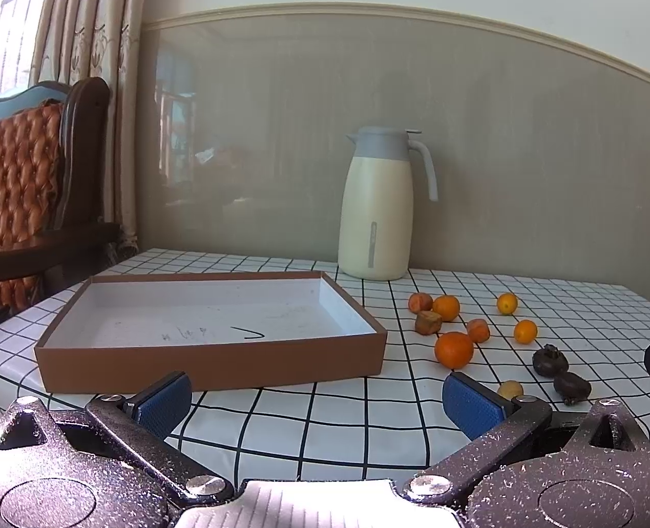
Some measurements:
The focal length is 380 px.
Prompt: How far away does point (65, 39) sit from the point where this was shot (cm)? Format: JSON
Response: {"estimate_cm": 65.6}

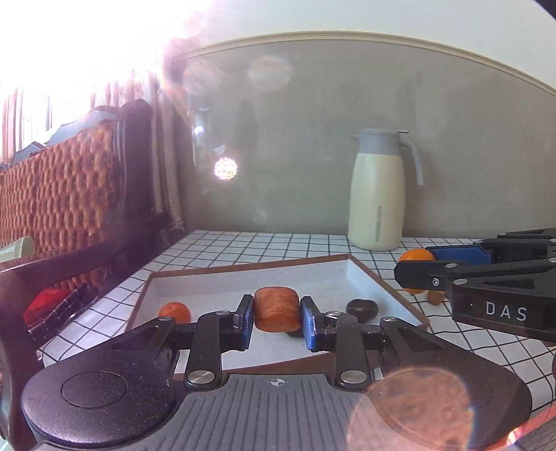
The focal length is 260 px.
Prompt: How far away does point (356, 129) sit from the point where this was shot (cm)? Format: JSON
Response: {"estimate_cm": 60.8}

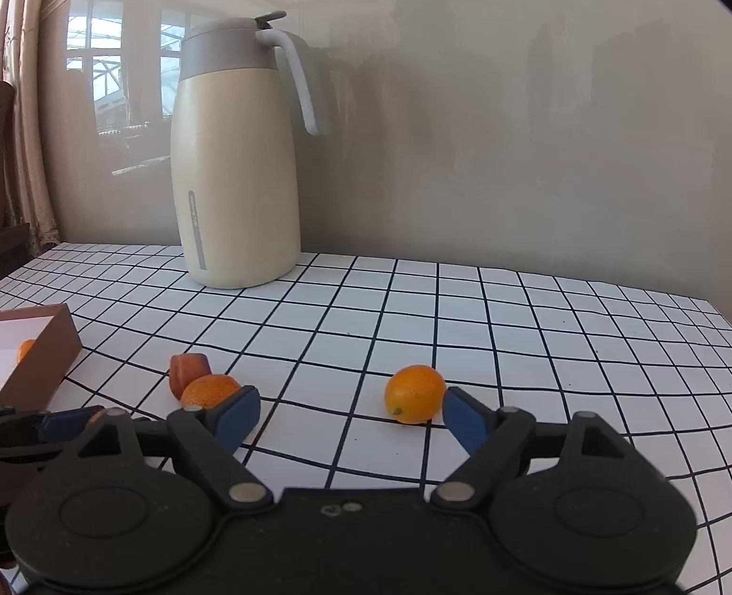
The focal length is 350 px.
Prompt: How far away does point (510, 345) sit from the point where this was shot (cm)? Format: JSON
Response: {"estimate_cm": 26.3}

